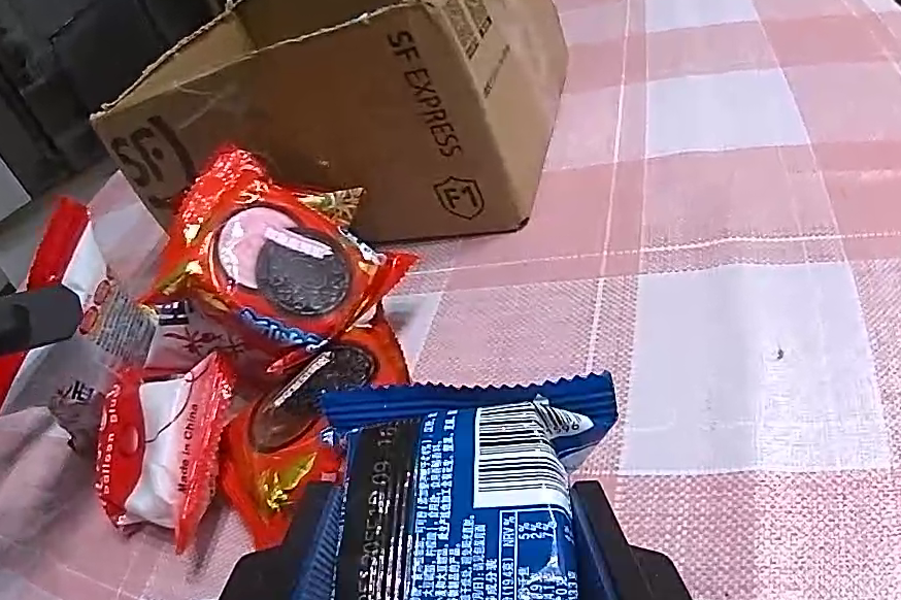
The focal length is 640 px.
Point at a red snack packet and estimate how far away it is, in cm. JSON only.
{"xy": [276, 453], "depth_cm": 19.5}
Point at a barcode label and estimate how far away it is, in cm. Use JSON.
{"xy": [516, 467], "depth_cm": 11.5}
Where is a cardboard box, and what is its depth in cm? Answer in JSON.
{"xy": [402, 67], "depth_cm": 23.2}
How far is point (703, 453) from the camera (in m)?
0.175
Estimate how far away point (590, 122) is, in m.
0.327
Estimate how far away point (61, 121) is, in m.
2.599
